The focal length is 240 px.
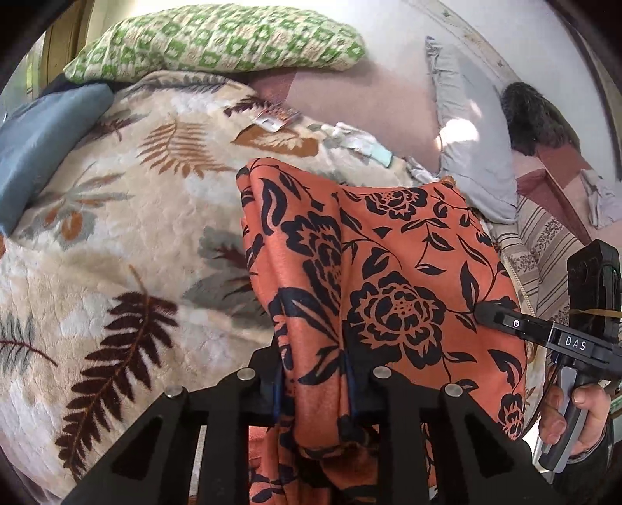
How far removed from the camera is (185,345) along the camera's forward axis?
0.532 feet

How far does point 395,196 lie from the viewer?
21.7 centimetres

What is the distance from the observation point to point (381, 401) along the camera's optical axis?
2.81 inches

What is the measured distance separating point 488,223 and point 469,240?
1.903 ft

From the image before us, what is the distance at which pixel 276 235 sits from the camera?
0.11 m

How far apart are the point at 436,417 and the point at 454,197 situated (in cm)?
22.5

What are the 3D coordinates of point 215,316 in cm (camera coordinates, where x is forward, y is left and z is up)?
(18.2, 7.7, -4.1)

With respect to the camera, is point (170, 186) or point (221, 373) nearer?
point (221, 373)

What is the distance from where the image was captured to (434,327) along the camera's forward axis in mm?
141

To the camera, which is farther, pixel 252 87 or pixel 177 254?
pixel 252 87

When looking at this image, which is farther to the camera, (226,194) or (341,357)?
(226,194)

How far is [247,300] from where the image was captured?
21.0cm

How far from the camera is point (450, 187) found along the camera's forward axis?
0.720 feet

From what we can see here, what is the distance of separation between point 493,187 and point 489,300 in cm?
54.5

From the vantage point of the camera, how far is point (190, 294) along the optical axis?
0.19 meters

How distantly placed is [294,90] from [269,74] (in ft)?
0.24

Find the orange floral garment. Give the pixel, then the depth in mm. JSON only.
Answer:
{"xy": [389, 272], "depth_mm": 160}

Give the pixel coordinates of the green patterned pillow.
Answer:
(218, 39)

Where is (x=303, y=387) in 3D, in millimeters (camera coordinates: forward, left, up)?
(80, 2, -44)
